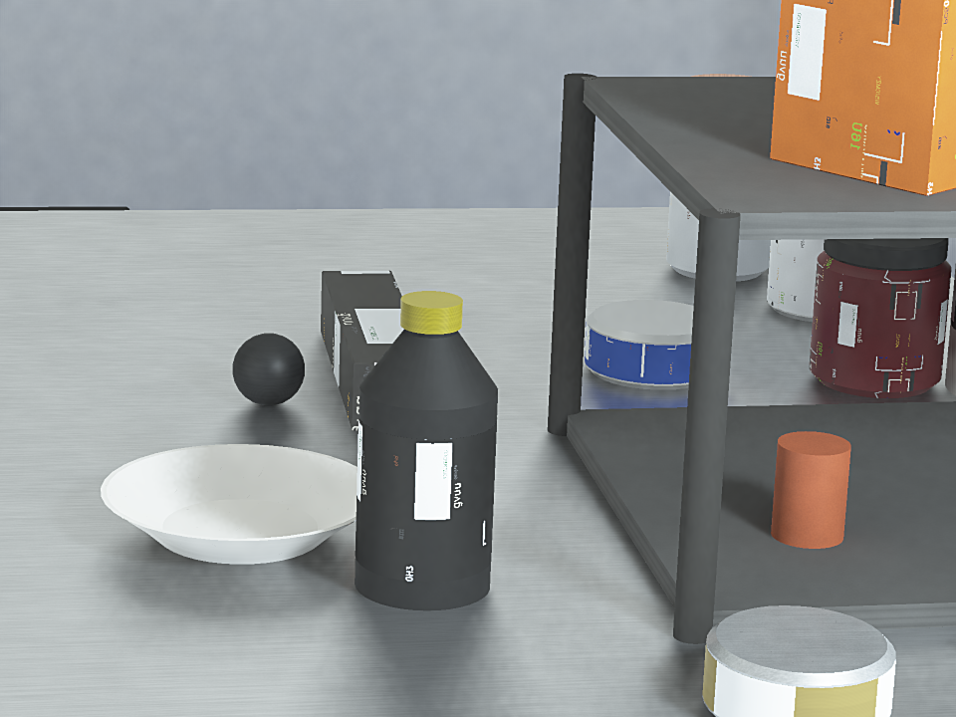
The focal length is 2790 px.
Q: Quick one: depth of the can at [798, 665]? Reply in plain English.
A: The z-distance from the camera to the can at [798, 665] is 122 centimeters.
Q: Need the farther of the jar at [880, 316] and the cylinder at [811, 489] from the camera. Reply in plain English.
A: Of the pair the jar at [880, 316] and the cylinder at [811, 489], the one farther out is the jar.
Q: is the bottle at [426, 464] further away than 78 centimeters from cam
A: yes
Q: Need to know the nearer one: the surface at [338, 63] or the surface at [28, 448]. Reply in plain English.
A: From the camera's viewpoint, the closer of the surface at [338, 63] and the surface at [28, 448] is the surface at [28, 448].
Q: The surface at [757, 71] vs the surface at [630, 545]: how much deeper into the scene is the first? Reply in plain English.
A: Compared with the surface at [630, 545], the surface at [757, 71] is farther from the lens by 328 centimeters.
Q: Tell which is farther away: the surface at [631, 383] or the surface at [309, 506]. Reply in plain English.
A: As for the surface at [631, 383] and the surface at [309, 506], the farther away is the surface at [631, 383].
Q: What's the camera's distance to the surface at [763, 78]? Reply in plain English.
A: From the lens, the surface at [763, 78] is about 157 centimeters away.
